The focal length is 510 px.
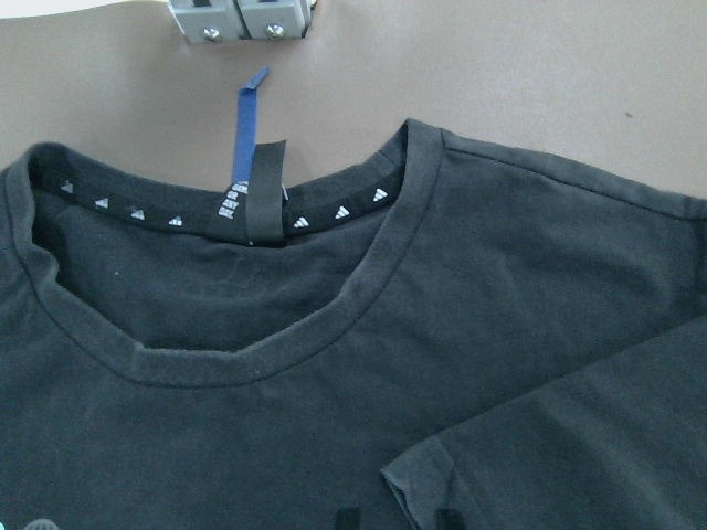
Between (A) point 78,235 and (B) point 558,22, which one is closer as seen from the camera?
(A) point 78,235

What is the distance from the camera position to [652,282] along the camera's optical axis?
21.3 centimetres

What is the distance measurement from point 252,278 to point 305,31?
5.29 inches

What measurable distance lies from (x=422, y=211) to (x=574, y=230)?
0.216 feet

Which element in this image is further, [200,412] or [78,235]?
[78,235]

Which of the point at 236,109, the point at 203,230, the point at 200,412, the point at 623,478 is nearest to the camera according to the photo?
the point at 623,478

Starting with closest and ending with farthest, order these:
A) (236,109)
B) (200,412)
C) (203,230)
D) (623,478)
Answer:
(623,478), (200,412), (203,230), (236,109)

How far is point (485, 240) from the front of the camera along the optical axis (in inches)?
8.78

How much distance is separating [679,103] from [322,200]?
0.578 ft

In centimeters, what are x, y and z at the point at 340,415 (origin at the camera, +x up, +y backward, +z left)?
(-6.2, -20.8, 0.6)

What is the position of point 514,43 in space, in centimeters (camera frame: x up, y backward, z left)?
(11.1, -25.8, -8.0)

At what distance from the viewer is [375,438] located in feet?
0.670

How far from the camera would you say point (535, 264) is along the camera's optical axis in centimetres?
21.9

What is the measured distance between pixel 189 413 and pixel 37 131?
16.9 cm

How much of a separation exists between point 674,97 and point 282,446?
24.1cm

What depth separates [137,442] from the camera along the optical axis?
209mm

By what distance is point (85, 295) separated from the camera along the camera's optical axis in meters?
0.230

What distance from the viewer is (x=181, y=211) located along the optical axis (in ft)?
0.782

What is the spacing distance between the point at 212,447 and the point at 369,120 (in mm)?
165

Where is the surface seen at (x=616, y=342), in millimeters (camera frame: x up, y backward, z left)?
(-32, -208, -107)

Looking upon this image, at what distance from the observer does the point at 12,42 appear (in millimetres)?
281

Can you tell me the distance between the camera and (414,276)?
221 mm

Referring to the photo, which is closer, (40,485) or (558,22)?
(40,485)
